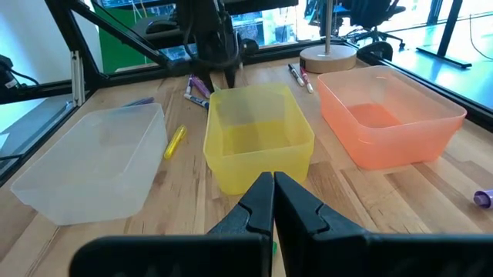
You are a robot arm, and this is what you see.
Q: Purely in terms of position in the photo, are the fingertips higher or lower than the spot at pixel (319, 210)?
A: Higher
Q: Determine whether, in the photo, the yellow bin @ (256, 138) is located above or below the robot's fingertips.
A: Above
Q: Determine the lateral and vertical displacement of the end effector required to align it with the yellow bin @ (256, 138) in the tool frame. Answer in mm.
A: left: 1 / down: 86
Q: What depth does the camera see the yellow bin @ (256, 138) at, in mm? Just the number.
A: 407
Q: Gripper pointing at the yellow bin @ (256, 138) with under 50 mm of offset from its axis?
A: Nope
